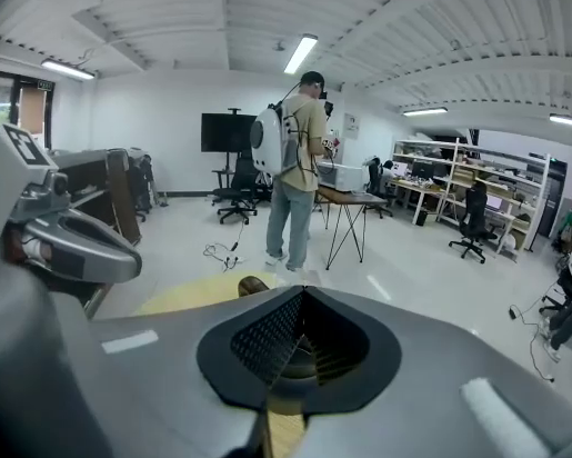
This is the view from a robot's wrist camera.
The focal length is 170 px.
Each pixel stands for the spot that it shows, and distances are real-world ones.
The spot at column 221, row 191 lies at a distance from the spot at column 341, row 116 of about three hundred nineteen centimetres.
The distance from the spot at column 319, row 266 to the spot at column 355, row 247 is sixty-seven centimetres.
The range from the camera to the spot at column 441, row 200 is two hundred eighty-six centimetres.
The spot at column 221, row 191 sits two hundred forty-nine centimetres from the camera.
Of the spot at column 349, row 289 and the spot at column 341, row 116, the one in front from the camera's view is the spot at column 349, row 289.
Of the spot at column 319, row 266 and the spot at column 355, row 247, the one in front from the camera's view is the spot at column 319, row 266.
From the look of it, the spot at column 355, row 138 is three hundred fifty-nine centimetres from the camera.
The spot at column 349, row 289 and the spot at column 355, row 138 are three hundred seventy-four centimetres apart.
